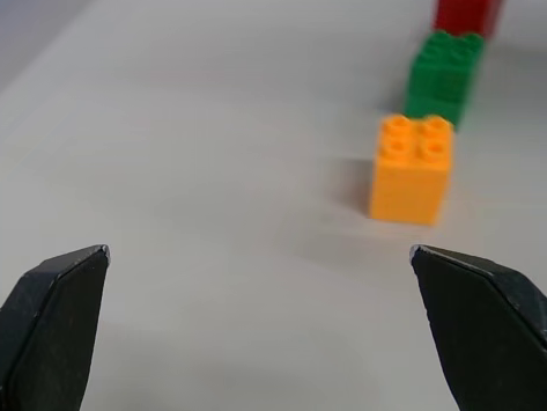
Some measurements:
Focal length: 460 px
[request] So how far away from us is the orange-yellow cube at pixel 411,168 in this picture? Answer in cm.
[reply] about 18.9cm
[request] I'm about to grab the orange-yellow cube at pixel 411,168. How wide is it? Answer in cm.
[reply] about 3.0cm
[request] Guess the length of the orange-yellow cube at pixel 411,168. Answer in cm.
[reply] about 4.6cm
